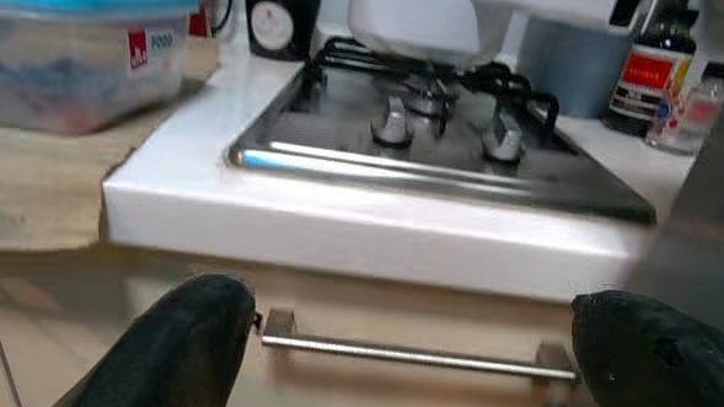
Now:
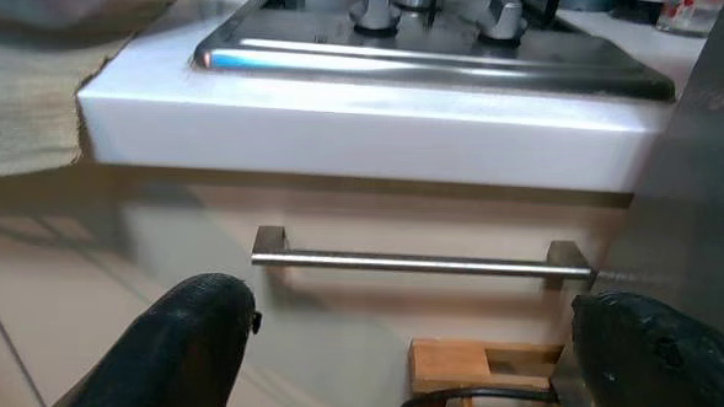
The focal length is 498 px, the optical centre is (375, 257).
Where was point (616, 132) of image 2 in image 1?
[601, 254]
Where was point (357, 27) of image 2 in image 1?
[376, 139]
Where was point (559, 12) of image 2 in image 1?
[558, 122]
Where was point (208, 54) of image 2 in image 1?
[241, 154]
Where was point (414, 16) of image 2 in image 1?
[426, 122]
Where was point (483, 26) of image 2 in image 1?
[488, 147]
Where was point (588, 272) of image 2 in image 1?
[572, 376]
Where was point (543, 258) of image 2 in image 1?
[532, 358]
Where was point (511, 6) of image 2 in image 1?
[513, 134]
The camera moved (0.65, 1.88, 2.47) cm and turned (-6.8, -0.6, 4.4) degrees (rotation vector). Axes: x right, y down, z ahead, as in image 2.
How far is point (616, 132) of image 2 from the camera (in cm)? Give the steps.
Match in image 1: (601, 254)
Lens distortion: small
Corrected for the turn = (601, 254) rotated by (6.8, 0.6, -4.4) degrees = (606, 177)
Parallax in y = 177 - 132 = 45 px
Pixels from centre = 177 - 257 = -80 px
Depth = (focal length * move down - pixels from centre * move ahead) / parallax = (498 * 1.88 - (-80) * 2.47) / 45 = (936.24 - (-197.6)) / 45 = 1133.84 / 45 = 25.2 cm
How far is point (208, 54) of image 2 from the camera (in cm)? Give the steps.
Match in image 1: (241, 154)
Lens distortion: small
Corrected for the turn = (241, 154) rotated by (6.8, 0.6, -4.4) degrees = (232, 102)
Parallax in y = 102 - 54 = 48 px
Pixels from centre = 102 - 257 = -155 px
Depth = (focal length * move down - pixels from centre * move ahead) / parallax = (498 * 1.88 - (-155) * 2.47) / 48 = (936.24 - (-382.85)) / 48 = 1319.09 / 48 = 27.5 cm
